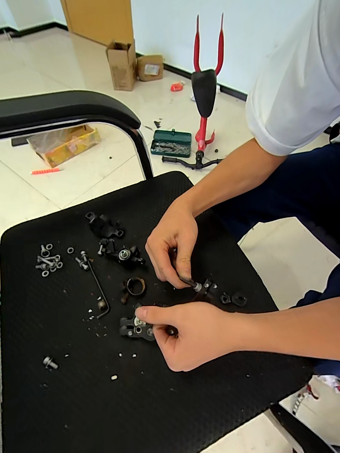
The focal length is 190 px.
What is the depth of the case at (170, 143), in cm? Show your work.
Opposite edges: (151, 143), (191, 143)
Actual size ≈ 25.1 cm
Size in pixels = 191 - 151 = 40 px
Distance from the camera = focal length * actual size / size in pixels = 190 * 25.1 / 40 = 119.2 cm
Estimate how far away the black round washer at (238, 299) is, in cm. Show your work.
Opposite edges: (231, 296), (245, 304)
Actual size ≈ 2.8 cm
Size in pixels = sqrt((245 - 231)^2 + (304 - 296)^2) = 16 px
Distance from the camera = focal length * actual size / size in pixels = 190 * 2.8 / 16 = 33.2 cm
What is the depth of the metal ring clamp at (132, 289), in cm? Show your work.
Opposite edges: (142, 278), (122, 304)
Actual size ≈ 5.7 cm
Size in pixels = sqrt((142 - 122)^2 + (304 - 278)^2) = 33 px
Distance from the camera = focal length * actual size / size in pixels = 190 * 5.7 / 33 = 32.8 cm
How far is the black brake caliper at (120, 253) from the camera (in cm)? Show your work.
Opposite edges: (99, 245), (145, 260)
Actual size ≈ 9.0 cm
Size in pixels = sqrt((145 - 99)^2 + (260 - 245)^2) = 48 px
Distance from the camera = focal length * actual size / size in pixels = 190 * 9.0 / 48 = 35.6 cm
